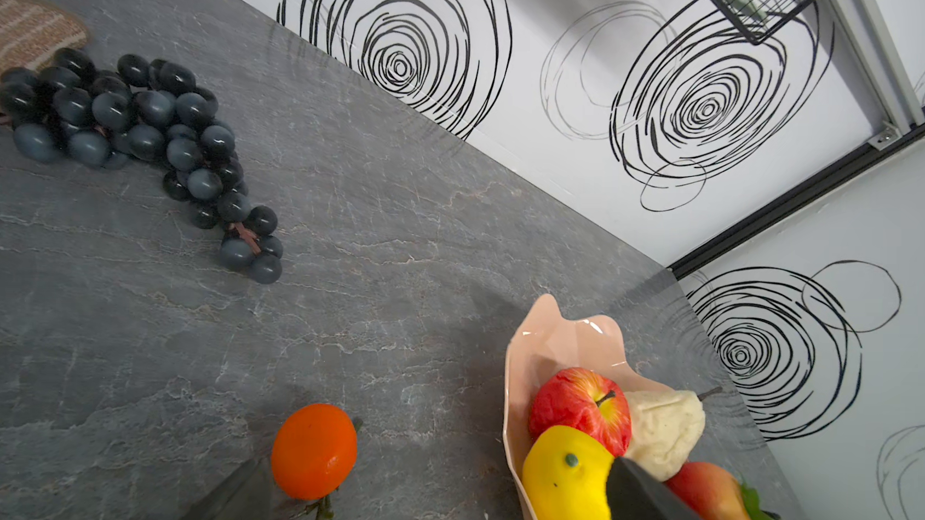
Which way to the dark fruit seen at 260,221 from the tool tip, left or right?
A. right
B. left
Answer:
B
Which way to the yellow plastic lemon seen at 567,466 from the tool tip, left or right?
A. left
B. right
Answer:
B
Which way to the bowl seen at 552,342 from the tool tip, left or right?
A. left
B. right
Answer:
B
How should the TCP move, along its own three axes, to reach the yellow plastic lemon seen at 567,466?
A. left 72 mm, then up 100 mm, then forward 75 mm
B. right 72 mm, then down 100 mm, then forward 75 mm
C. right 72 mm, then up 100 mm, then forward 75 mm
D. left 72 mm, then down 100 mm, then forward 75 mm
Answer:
B
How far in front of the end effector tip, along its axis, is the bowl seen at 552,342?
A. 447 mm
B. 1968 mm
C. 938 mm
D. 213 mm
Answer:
D
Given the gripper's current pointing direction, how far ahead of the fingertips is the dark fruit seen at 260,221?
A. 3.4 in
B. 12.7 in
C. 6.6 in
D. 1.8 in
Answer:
C
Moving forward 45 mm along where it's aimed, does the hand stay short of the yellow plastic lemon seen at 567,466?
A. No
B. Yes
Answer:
B
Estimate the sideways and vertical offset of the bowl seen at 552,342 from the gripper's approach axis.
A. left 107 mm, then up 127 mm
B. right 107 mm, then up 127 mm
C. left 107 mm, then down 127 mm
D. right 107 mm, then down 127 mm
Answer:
D
